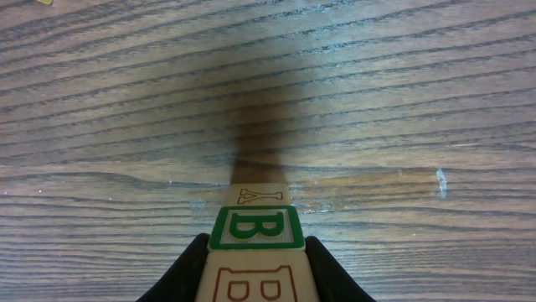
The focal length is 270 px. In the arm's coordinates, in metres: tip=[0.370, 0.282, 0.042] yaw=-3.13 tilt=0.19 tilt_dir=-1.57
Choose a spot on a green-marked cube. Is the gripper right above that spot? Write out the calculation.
Green-marked cube: at (261, 226)
Spot straight below the gripper: (265, 195)
Error right in the image: about -0.001 m
Error up in the image: about 0.009 m (measured parallel to the ground, though from here the point appears below the landing spot)
Image right, in the arm's axes = (cos(yaw), sin(yaw)) = (cos(-3.13), sin(-3.13)) = (-1.000, -0.012)
Image up, in the arm's axes = (-sin(yaw), cos(yaw)) = (0.012, -1.000)
Move = error right * image right + error up * image up = -0.001 * (-1.000, -0.012) + 0.009 * (0.012, -1.000) = (0.001, -0.009) m
Goal = tip + move = (0.370, 0.282) + (0.001, -0.009) = (0.371, 0.273) m
Distance to move = sqrt(0.001^2 + (-0.009)^2) = 0.009 m
Lined up (within 0.02 m)? 0.009 < 0.02, so yes
